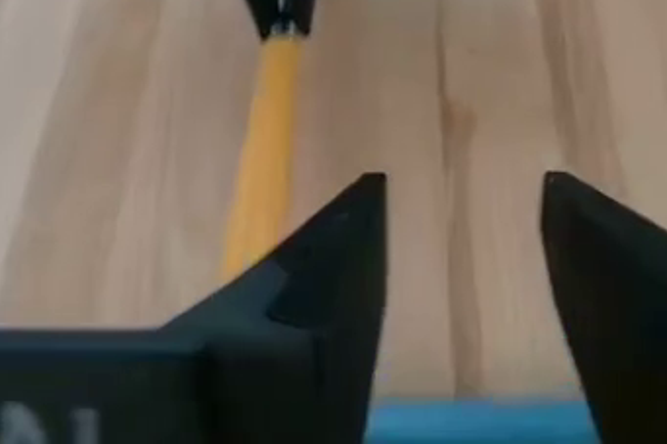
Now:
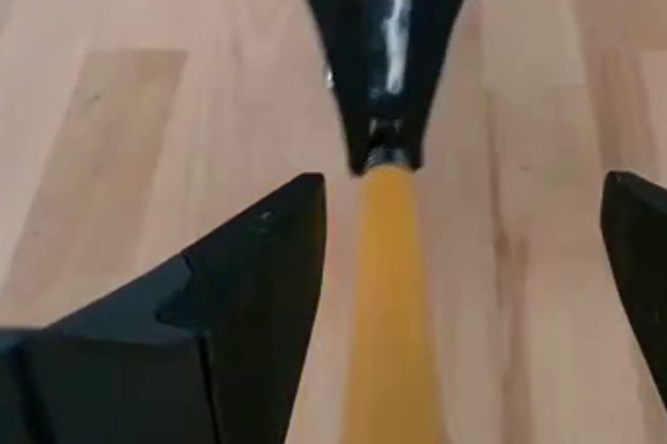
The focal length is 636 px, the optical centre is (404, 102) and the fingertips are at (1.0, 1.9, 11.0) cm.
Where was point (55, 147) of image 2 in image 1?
[59, 82]
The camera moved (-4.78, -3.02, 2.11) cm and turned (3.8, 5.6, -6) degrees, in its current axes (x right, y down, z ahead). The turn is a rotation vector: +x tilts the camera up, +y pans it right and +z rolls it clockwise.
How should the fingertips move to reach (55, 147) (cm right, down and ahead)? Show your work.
In image 1: (59, 82)
Lens distortion: small
With the camera's turn undone = (59, 82) rotated by (-3.8, -5.6, 6) degrees = (-23, 83)
Shift in x = -23 - 55 = -78 px
Pixels from centre = -23 - 404 = -427 px
Depth = (focal length · move right - pixels from centre · move ahead) / shift = (636 · (-4.78) - (-427) · 2.11) / (-78) = (-3040.08 - (-900.97)) / (-78) = -2139.11 / (-78) = 27.4 cm
Right of the camera ≈ -15.2 cm
Down from the camera ≈ 2.0 cm
From the fingertips = (right, down, depth) - fingertips = (-15.2, 2.0, 27.4) - (1.0, 1.9, 11.0) = (-16.2, 0.1, 16.4) cm
Between the fingers? no
